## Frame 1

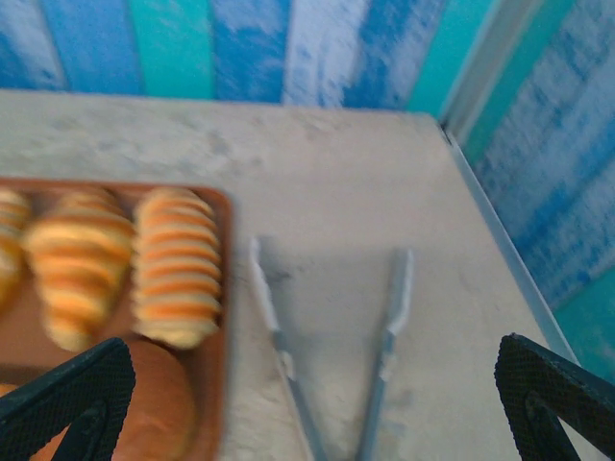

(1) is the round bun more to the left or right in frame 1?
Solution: Left.
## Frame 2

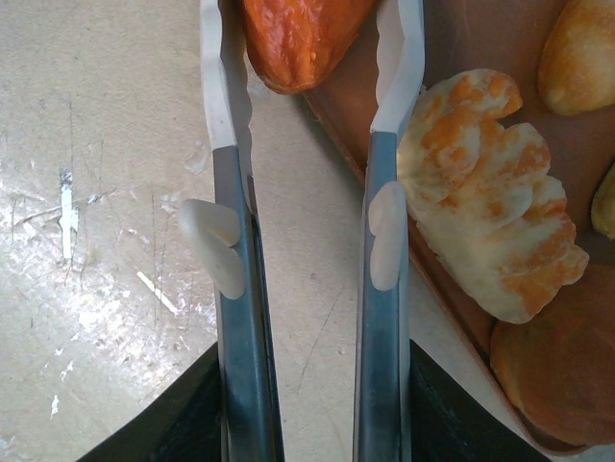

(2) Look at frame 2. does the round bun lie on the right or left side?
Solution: Right.
